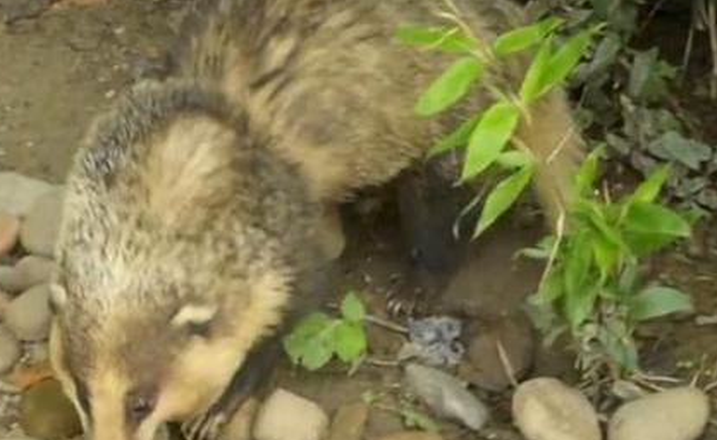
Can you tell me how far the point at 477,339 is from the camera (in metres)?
4.64

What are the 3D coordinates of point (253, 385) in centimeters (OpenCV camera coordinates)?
(-21, 34, 447)

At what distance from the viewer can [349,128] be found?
4654 mm

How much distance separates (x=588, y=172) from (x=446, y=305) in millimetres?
792

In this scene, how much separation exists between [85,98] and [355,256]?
31.1 inches

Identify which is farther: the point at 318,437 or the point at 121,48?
the point at 121,48

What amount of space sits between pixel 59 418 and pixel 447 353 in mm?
850

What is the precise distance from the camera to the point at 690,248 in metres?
4.81

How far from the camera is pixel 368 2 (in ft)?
15.3

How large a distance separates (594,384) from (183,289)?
88 centimetres

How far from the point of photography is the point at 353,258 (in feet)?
16.3

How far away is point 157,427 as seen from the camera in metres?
4.24

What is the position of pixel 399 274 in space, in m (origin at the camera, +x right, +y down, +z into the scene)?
(0.09, 0.12, 4.87)

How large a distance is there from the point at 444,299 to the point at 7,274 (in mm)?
950

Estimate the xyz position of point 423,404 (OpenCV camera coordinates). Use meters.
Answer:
(0.13, 0.38, 4.49)

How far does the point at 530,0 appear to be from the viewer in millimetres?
5199

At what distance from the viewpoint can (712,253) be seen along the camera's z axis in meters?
4.81

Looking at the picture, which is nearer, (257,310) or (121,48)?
(257,310)

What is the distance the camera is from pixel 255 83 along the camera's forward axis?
462 cm

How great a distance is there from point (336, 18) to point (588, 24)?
648 mm
